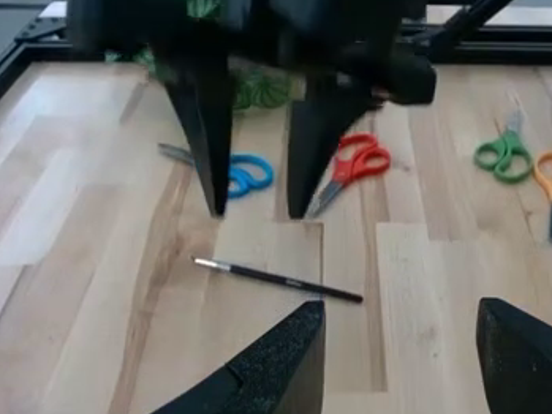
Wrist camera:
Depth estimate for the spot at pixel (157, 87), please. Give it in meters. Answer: I'd say 0.613 meters.
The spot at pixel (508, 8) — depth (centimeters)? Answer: It's roughly 71.2 centimeters from the lens.
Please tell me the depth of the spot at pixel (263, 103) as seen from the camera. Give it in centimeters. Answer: 54.7 centimeters from the camera.
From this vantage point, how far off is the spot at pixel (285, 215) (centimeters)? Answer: Estimated at 44.5 centimeters.
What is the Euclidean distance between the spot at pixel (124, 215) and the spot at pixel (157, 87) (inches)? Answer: About 8.1 inches apart.
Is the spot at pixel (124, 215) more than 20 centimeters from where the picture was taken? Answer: yes
